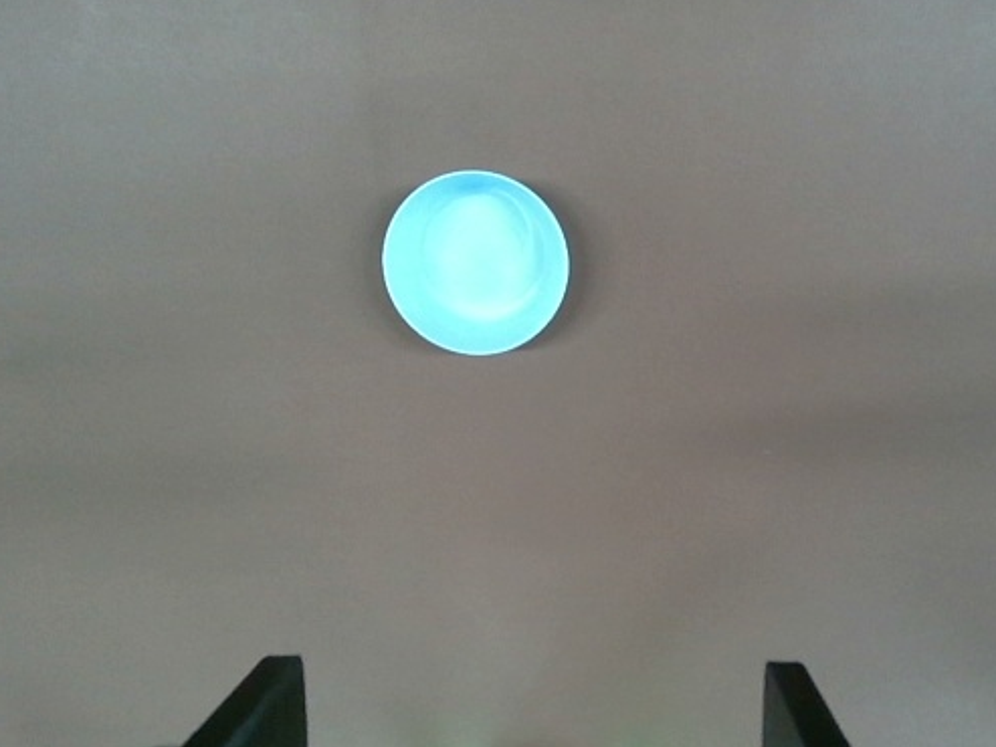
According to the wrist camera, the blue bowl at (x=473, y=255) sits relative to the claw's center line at 11.2 cm up.
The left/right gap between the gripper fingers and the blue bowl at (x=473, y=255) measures 6.9 cm to the left.
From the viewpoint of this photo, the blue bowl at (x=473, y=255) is 54.6 cm away.
